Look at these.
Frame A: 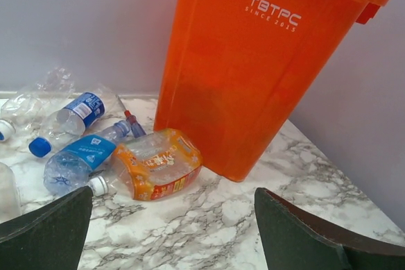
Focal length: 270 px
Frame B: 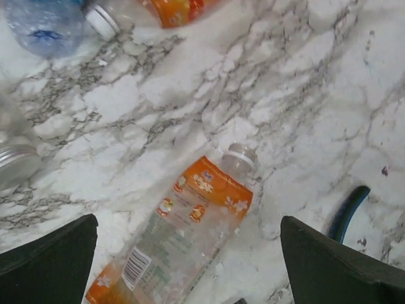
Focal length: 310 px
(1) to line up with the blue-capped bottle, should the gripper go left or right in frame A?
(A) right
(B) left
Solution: (B)
